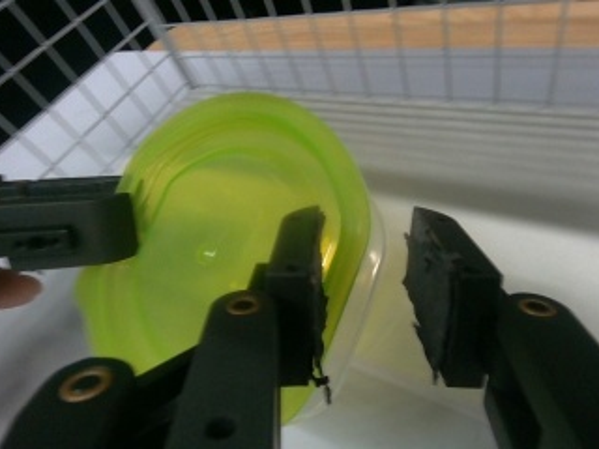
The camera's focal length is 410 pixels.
What's the depth to the spot at [354, 135]? It's about 23.5cm away.
What's the depth to the spot at [592, 223]? It's about 15.3cm away.
What's the depth to the spot at [547, 28]? It's about 27.7cm away.
